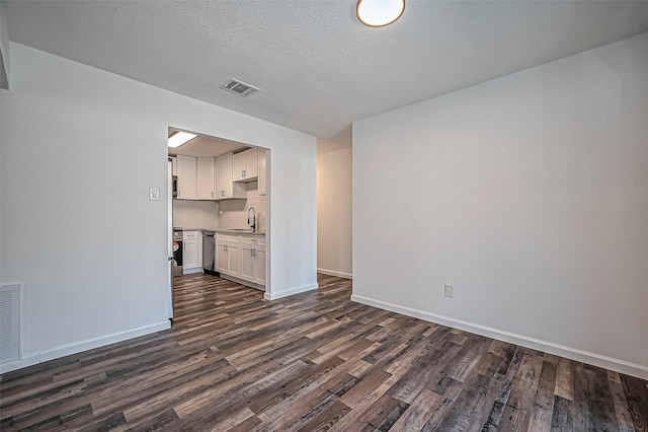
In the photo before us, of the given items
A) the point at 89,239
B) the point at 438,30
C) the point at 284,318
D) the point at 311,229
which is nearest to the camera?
the point at 438,30

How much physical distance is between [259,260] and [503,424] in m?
3.53

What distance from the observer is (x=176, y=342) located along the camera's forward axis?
2609 mm

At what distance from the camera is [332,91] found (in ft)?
9.70

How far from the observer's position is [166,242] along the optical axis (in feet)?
9.59

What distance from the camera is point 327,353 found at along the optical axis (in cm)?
239

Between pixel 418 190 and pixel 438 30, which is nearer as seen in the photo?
pixel 438 30

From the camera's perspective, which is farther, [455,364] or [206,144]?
[206,144]

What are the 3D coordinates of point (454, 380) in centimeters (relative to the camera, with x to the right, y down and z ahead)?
(96, 122, 200)

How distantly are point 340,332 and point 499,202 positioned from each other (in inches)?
81.9

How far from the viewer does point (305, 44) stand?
2.13 meters

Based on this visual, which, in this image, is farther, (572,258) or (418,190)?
(418,190)

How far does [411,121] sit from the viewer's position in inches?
131

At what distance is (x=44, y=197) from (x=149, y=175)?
80 cm

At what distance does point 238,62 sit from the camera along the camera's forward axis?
2398mm

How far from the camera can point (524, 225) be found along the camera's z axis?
2545mm

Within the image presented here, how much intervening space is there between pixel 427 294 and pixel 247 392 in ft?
7.25

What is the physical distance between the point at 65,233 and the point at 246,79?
7.03ft

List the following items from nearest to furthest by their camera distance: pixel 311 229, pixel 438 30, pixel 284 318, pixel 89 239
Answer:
pixel 438 30 → pixel 89 239 → pixel 284 318 → pixel 311 229

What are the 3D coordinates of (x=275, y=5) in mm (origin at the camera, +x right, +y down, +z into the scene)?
(-312, -1363, 1753)

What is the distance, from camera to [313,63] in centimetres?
240

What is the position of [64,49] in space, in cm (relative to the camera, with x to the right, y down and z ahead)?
(-213, -136, 221)

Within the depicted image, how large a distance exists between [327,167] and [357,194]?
6.73 feet
